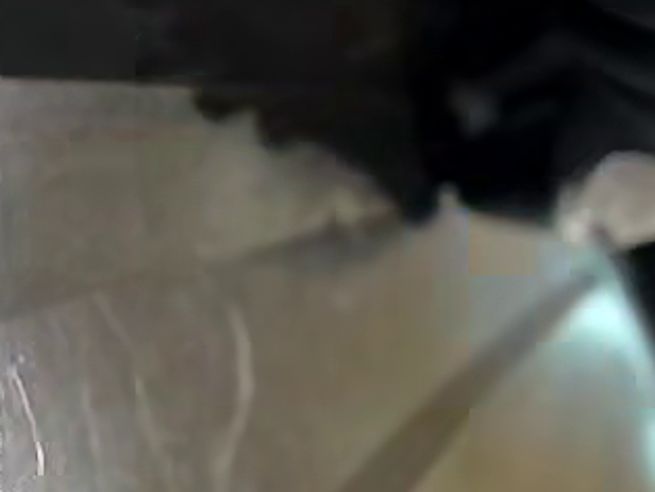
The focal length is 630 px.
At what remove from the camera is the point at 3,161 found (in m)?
0.061

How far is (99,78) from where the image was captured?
6.8 cm

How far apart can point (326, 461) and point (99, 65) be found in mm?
64

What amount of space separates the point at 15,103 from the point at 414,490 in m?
0.085

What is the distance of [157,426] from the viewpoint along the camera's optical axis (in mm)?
75

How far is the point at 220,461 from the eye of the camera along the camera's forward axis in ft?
0.264

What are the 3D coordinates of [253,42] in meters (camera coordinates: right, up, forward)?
(-0.010, 0.028, 0.086)

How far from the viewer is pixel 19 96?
61 mm

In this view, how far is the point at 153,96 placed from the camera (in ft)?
0.246

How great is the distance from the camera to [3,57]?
0.196ft

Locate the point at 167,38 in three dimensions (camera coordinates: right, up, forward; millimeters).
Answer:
(-19, 25, 75)

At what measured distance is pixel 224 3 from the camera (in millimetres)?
81

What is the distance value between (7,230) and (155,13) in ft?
0.103

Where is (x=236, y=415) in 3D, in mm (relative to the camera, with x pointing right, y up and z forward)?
(-12, -23, 84)

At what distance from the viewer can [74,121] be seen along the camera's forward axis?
0.066m
